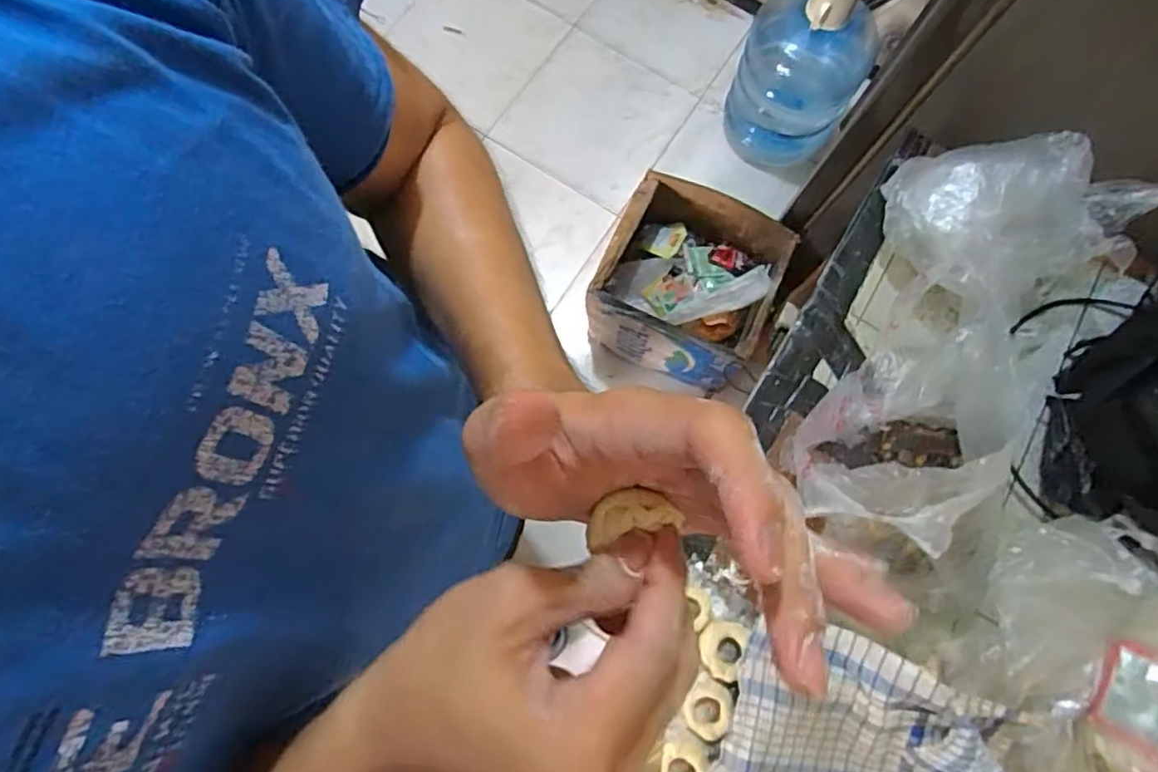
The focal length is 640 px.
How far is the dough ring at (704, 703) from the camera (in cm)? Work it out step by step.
Endpoints: (724, 684), (694, 734)
True span: about 5.3 cm
Apparent span = sqrt((724 - 694)^2 + (734 - 684)^2) = 58 px
Distance = focal length * true span / apparent span = 640 * 5.3 / 58 = 58.5 cm
